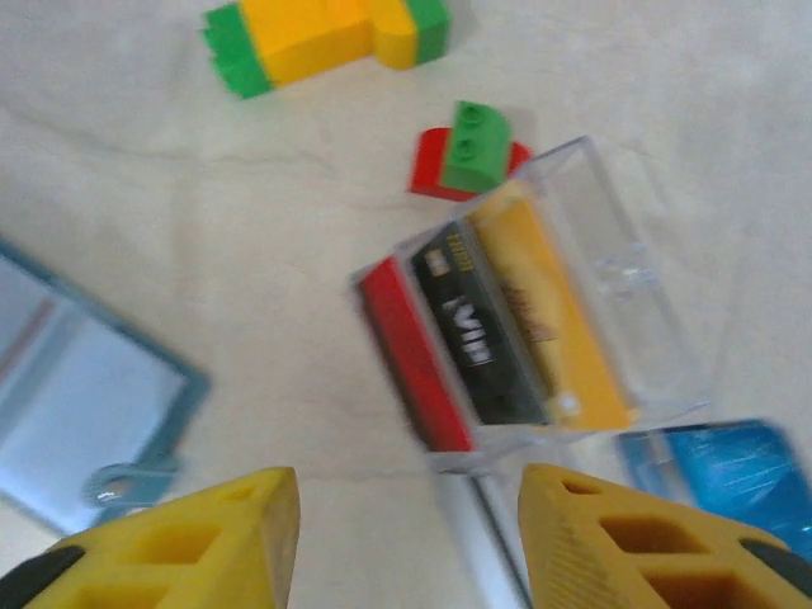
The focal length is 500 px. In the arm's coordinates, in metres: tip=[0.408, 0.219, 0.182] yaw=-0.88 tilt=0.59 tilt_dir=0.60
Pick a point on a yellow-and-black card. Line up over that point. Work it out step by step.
Yellow-and-black card: at (501, 317)
Spot straight below the gripper: (388, 417)
Offset right in the image: about 0.041 m
Offset up in the image: about 0.043 m
Image right, in the arm's axes = (cos(yaw), sin(yaw)) = (cos(-0.88), sin(-0.88)) = (0.637, -0.771)
Image up, in the arm's axes = (-sin(yaw), cos(yaw)) = (0.771, 0.637)
Move = offset right * image right + offset up * image up = 0.041 * (0.637, -0.771) + 0.043 * (0.771, 0.637) = (0.059, -0.004) m
New position = tip + move = (0.408, 0.219) + (0.059, -0.004) = (0.467, 0.215) m
Distance to move = sqrt(0.059^2 + (-0.004)^2) = 0.059 m
Lined up to begin with (within 0.02 m)? 0.059 >= 0.02, so no
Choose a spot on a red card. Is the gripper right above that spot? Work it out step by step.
Red card: at (412, 355)
Spot straight below the gripper: (388, 417)
Offset right in the image: about 0.009 m
Offset up in the image: about 0.030 m
Image right, in the arm's axes = (cos(yaw), sin(yaw)) = (cos(-0.88), sin(-0.88)) = (0.637, -0.771)
Image up, in the arm's axes = (-sin(yaw), cos(yaw)) = (0.771, 0.637)
Move = offset right * image right + offset up * image up = 0.009 * (0.637, -0.771) + 0.030 * (0.771, 0.637) = (0.029, 0.012) m
New position = tip + move = (0.408, 0.219) + (0.029, 0.012) = (0.437, 0.231) m
Distance to move = sqrt(0.029^2 + 0.012^2) = 0.031 m
Lined up (within 0.02 m)? 0.031 >= 0.02, so no
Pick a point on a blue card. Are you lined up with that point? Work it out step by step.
Blue card: at (717, 476)
Spot straight below the gripper: (388, 417)
Offset right in the image: about 0.104 m
Offset up in the image: about -0.012 m
Image right, in the arm's axes = (cos(yaw), sin(yaw)) = (cos(-0.88), sin(-0.88)) = (0.637, -0.771)
Image up, in the arm's axes = (-sin(yaw), cos(yaw)) = (0.771, 0.637)
Move = offset right * image right + offset up * image up = 0.104 * (0.637, -0.771) + (-0.012) * (0.771, 0.637) = (0.057, -0.088) m
New position = tip + move = (0.408, 0.219) + (0.057, -0.088) = (0.465, 0.131) m
Distance to move = sqrt(0.057^2 + (-0.088)^2) = 0.105 m
Lined up (within 0.02 m)? 0.105 >= 0.02, so no
